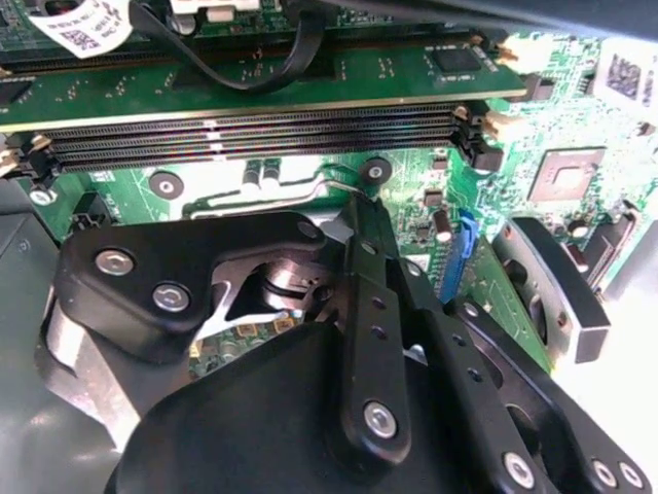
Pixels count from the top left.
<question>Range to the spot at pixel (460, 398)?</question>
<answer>76 millimeters</answer>
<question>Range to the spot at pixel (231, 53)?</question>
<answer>111 millimeters</answer>
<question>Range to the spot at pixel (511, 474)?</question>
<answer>62 millimeters</answer>
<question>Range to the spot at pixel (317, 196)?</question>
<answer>156 millimeters</answer>
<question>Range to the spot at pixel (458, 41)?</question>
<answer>110 millimeters</answer>
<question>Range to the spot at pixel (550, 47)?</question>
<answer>121 millimeters</answer>
